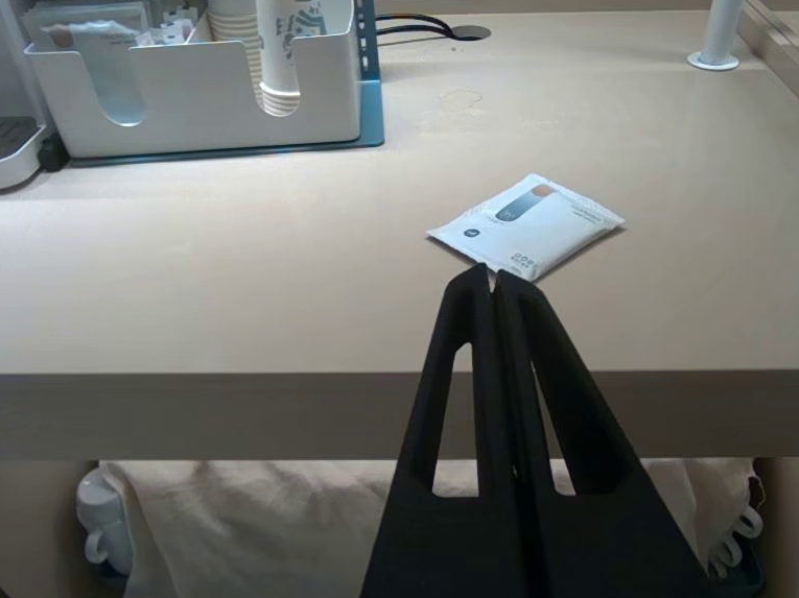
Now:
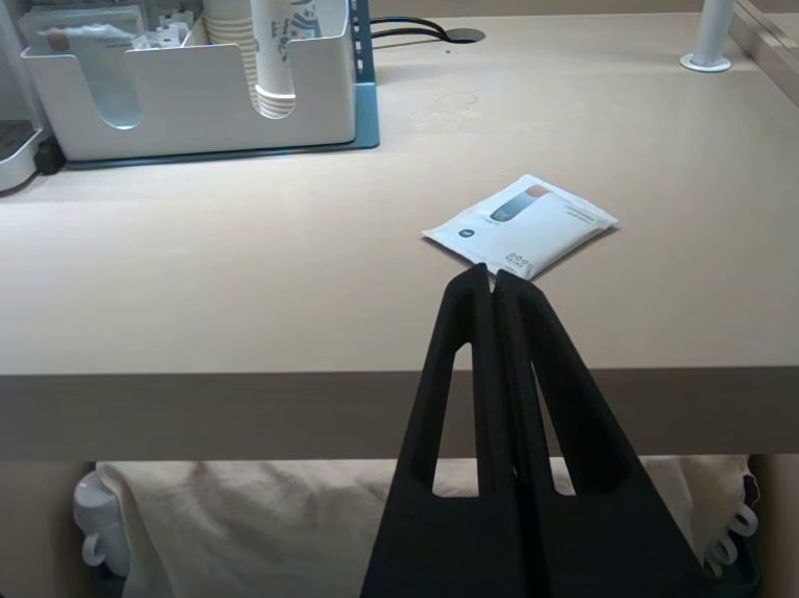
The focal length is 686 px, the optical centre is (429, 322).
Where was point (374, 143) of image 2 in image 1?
[378, 141]
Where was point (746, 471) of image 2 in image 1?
[751, 473]
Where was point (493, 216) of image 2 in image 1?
[498, 216]
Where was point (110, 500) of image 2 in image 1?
[113, 498]
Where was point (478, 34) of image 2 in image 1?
[484, 32]
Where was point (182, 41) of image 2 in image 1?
[186, 37]
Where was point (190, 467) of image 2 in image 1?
[194, 465]
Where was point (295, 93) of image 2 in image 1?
[299, 90]
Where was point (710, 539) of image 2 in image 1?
[714, 540]
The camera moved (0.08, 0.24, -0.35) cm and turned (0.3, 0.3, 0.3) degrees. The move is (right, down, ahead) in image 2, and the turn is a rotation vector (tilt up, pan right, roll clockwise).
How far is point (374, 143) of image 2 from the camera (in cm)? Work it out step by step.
Same point in image 1: (378, 141)
Lens distortion: small
Corrected for the turn = (378, 141) rotated by (-0.3, -0.3, -0.3) degrees = (374, 145)
Parallax in y = 145 - 143 = 2 px, too small to triangulate
Estimated depth: about 65.4 cm
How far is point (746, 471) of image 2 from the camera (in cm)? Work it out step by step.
Same point in image 1: (751, 473)
Lens distortion: small
Corrected for the turn = (751, 473) rotated by (-0.3, -0.3, -0.3) degrees = (748, 475)
Parallax in y = 475 - 471 = 4 px, too small to triangulate
Estimated depth: about 73.7 cm
